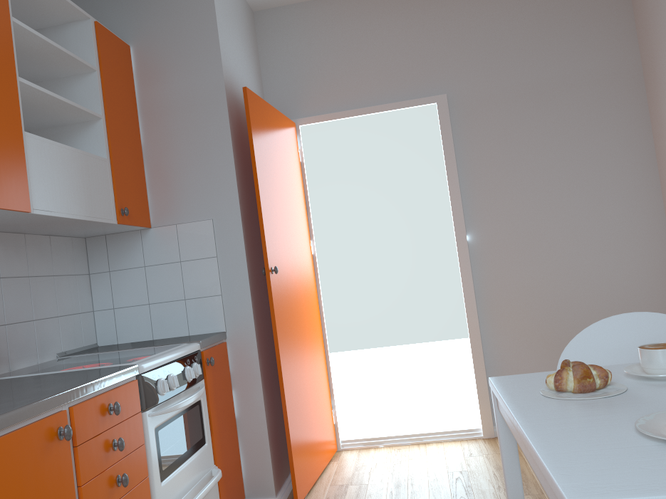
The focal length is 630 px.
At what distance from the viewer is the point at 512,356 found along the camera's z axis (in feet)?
12.3

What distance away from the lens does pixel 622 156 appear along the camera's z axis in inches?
146

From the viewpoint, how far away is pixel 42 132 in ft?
9.11

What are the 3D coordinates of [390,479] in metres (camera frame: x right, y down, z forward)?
(0.29, 1.17, 3.23)

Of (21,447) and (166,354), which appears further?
(166,354)

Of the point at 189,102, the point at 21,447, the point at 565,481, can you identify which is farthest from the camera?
the point at 189,102

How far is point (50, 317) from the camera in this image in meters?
2.76

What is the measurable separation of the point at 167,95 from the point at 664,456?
2767mm

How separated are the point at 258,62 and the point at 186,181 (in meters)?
1.22

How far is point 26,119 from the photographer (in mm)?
2605

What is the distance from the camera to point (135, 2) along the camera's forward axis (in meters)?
3.13

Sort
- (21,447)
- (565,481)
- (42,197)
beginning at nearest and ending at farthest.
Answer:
(565,481) → (21,447) → (42,197)

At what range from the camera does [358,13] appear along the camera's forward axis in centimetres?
392

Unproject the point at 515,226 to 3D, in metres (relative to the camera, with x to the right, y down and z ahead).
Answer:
(1.08, -0.14, 3.77)

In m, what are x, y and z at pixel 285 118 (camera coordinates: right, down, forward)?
(-0.28, -0.77, 3.69)

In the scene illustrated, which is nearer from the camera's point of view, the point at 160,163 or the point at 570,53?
the point at 160,163

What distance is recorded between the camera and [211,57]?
10.1 feet

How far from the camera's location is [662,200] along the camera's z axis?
12.0 ft

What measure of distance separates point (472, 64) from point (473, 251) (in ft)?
3.70

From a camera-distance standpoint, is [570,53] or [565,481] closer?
[565,481]

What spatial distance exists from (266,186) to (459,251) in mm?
1306

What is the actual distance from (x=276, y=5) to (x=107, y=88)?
61.5 inches

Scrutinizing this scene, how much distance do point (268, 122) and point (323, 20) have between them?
1.02 meters
